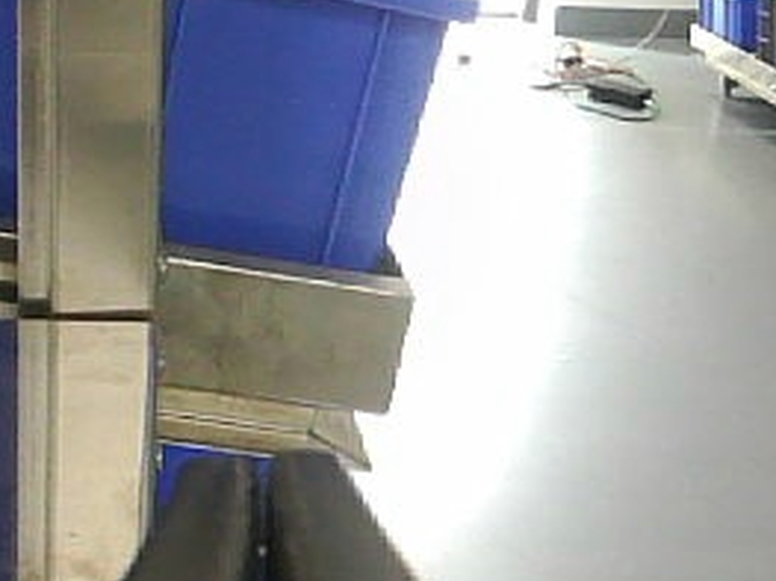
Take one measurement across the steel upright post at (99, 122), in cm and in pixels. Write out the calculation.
True size ≈ 6.3 cm
Edge pixels: (19, 122), (160, 122)
Size in pixels = 160 - 19 = 141 px
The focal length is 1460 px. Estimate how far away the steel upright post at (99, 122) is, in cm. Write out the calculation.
Depth = focal length * true size / size in pixels = 1460 * 6.3 / 141 = 65.2 cm
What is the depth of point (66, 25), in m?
0.64
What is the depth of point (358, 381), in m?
0.75
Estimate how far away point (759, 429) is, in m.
2.60
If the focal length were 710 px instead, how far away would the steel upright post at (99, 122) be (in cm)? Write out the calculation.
Depth = focal length * true size / size in pixels = 710 * 6.3 / 141 = 31.7 cm
